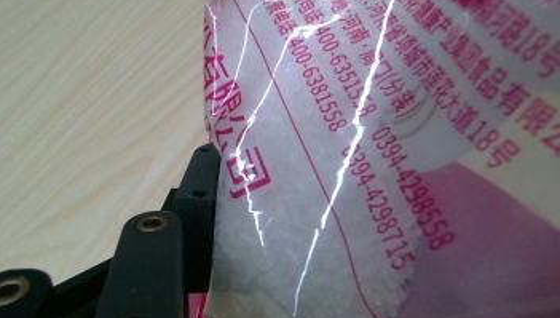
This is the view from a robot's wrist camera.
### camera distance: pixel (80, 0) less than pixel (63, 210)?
Nope.

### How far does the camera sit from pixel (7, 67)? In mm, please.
Pixel (7, 67) sits about 239 mm away.

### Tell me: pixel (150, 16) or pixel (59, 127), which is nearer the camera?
Looks like pixel (59, 127).

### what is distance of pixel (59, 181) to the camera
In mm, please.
About 181 mm.

